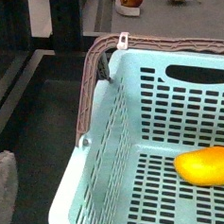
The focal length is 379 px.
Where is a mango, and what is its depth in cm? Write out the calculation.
Location: (213, 165)
Edge pixels: (211, 147), (213, 185)
Size in pixels = √((213 − 211)² + (185 − 147)²) = 38 px
True size ≈ 6.3 cm
Depth = focal length × true size / size in pixels = 379 × 6.3 / 38 = 62.8 cm
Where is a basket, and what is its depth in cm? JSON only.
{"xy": [67, 214], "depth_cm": 35.7}
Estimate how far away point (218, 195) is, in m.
0.601
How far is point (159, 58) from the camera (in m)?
0.616
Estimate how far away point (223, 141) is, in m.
0.668
